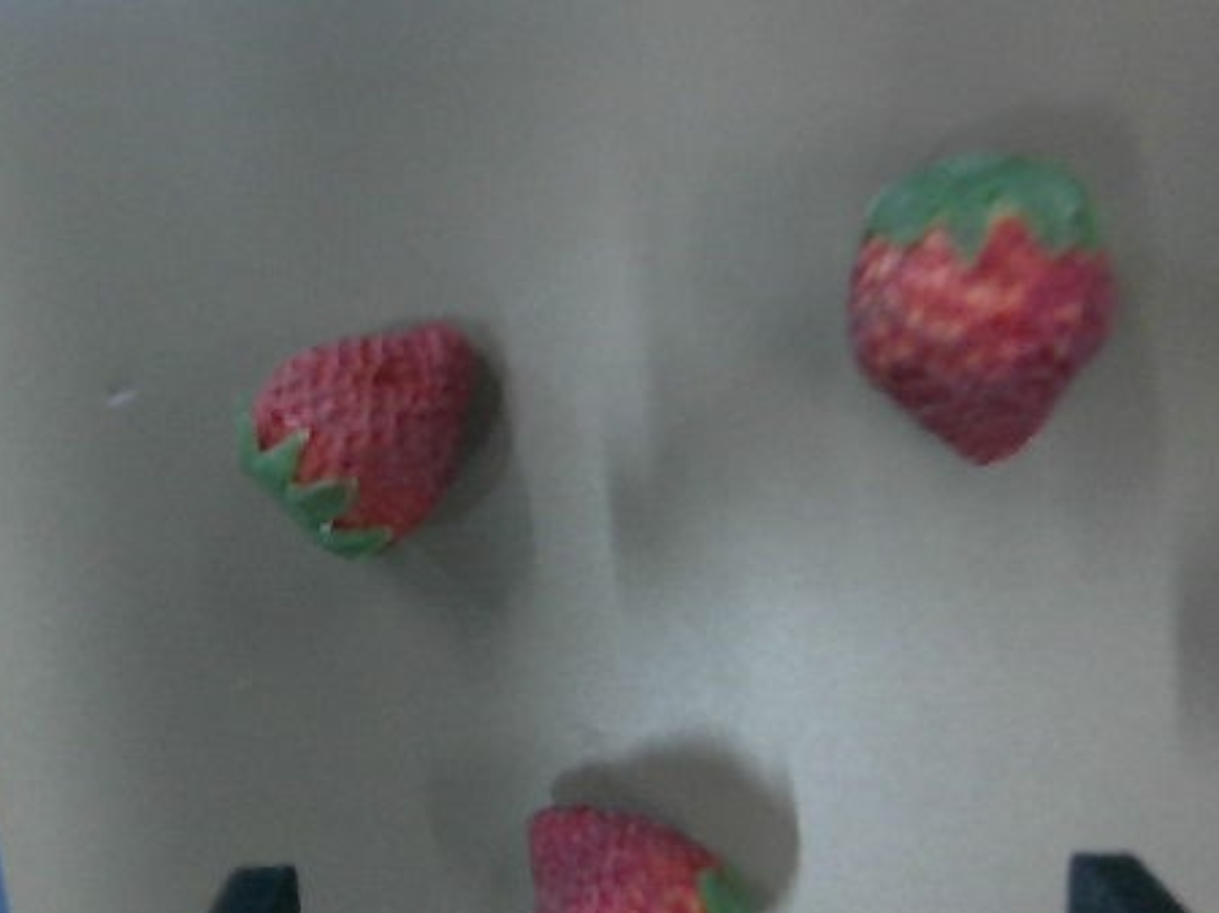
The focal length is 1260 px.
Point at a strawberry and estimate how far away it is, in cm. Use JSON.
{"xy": [984, 277], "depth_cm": 14.3}
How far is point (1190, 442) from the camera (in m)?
0.167
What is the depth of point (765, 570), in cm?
18.8
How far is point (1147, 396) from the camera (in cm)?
16.7
